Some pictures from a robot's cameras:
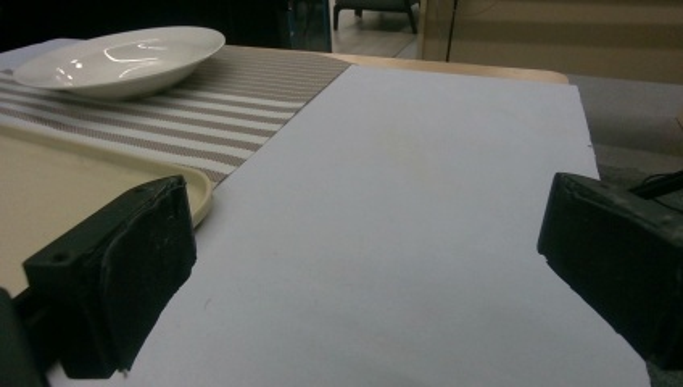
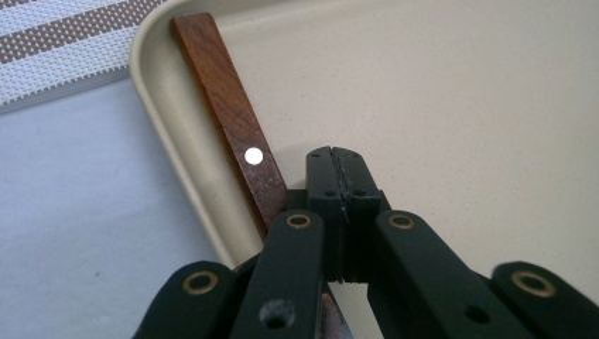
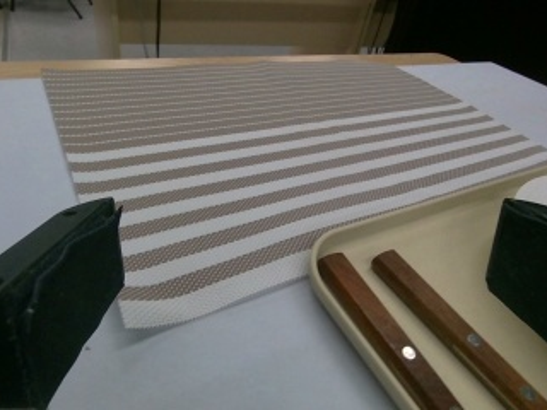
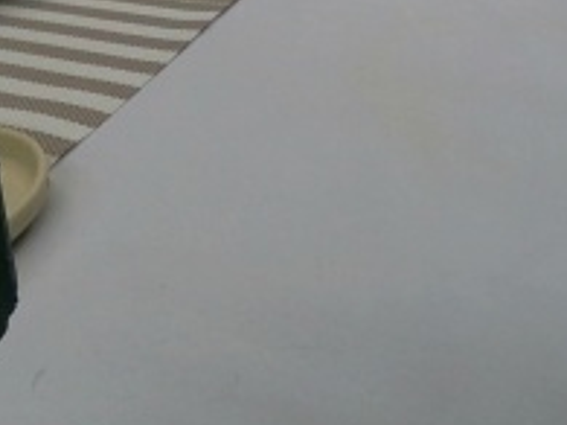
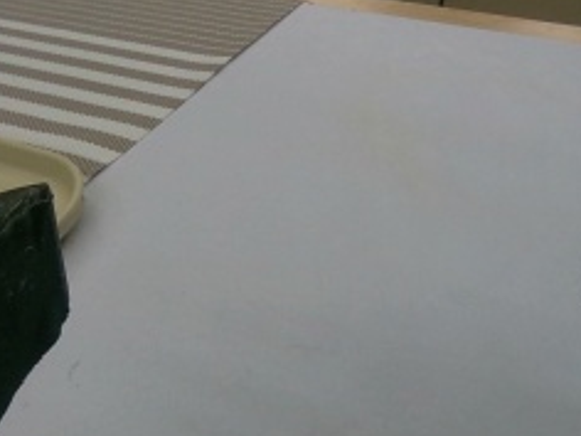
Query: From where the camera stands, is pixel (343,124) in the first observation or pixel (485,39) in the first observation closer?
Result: Pixel (343,124) in the first observation
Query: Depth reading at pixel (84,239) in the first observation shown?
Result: 6.0 cm
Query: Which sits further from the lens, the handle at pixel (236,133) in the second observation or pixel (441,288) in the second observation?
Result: The handle at pixel (236,133) in the second observation
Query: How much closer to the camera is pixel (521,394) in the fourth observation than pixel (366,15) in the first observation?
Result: 350.7 cm
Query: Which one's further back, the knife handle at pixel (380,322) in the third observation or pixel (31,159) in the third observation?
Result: Pixel (31,159) in the third observation
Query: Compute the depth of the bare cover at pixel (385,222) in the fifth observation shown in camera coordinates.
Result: 21.3 cm
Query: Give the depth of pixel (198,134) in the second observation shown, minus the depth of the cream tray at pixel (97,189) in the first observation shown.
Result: -13.2 cm
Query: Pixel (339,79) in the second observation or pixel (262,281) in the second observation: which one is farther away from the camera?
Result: Pixel (339,79) in the second observation
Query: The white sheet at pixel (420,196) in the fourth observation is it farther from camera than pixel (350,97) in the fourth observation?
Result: No
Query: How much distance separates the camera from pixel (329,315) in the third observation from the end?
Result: 18.5 cm
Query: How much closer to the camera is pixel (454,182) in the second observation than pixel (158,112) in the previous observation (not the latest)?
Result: 13.3 cm
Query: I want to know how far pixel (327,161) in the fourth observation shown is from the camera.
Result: 23.1 cm
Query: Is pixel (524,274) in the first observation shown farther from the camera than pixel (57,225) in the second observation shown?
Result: Yes
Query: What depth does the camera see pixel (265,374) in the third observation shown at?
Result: 15.7 cm
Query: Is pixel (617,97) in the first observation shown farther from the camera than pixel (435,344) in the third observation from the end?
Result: Yes
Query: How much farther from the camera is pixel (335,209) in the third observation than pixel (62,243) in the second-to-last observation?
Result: 4.4 cm
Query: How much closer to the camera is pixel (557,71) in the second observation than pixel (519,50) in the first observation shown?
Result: 112.0 cm
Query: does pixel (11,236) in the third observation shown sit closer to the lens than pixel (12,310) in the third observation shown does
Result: No
